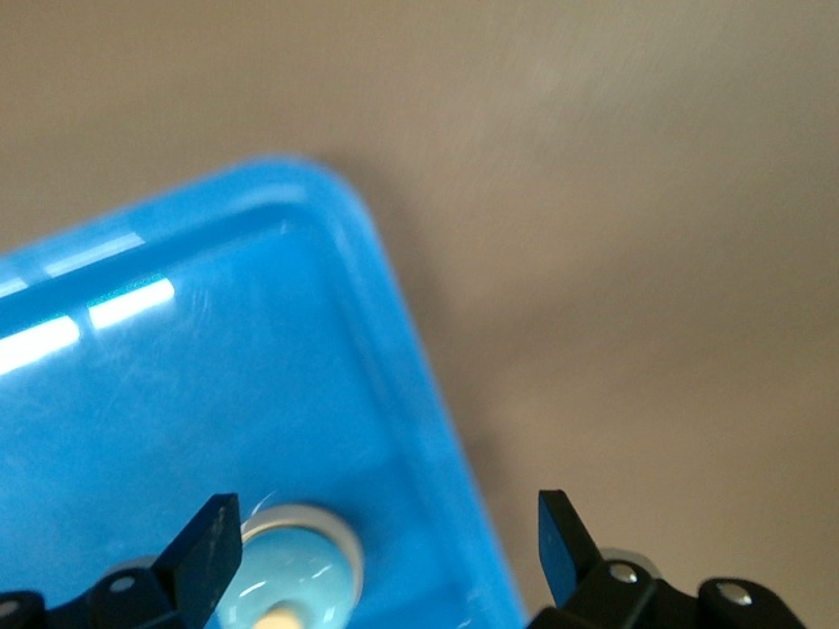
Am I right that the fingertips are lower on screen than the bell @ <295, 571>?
No.
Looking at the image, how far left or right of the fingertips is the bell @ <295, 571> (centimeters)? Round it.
Looks like 4 cm to the left.
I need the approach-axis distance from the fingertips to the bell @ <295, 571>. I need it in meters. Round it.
About 0.05 m, forward only.
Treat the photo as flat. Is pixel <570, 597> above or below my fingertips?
Pixel <570, 597> appears below the fingertips in the photo.
